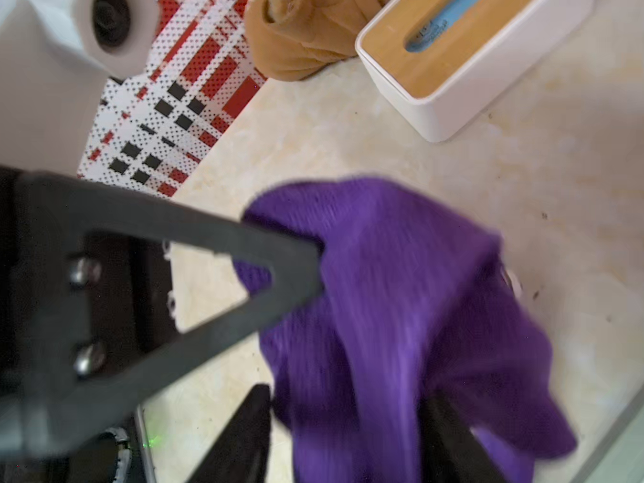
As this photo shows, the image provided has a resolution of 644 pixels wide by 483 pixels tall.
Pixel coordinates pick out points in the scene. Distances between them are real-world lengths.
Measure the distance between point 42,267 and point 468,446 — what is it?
10.7cm

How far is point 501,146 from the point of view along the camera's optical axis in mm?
272

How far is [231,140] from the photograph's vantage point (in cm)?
49.7

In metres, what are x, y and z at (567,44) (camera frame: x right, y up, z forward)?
(0.216, 0.162, 0.265)

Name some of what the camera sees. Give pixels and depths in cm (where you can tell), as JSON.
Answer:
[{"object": "cloth", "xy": [398, 333]}, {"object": "white tissue box", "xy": [474, 58], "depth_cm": 24.2}]

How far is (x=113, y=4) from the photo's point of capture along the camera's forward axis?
0.113 metres

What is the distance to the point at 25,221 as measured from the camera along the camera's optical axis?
0.277 feet

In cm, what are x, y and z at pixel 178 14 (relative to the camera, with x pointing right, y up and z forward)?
(-19.3, 28.6, 43.2)

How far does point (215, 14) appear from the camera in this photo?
1.491 feet

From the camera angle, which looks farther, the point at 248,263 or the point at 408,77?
the point at 408,77

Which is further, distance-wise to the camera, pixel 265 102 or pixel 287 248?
pixel 265 102

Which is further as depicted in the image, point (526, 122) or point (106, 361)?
point (526, 122)

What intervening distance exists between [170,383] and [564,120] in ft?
1.035

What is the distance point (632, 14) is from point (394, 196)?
1.069 feet

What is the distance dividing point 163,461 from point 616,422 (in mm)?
413

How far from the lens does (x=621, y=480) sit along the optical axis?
180 millimetres

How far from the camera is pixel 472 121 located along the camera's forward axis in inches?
11.50

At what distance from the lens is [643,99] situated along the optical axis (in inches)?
8.86
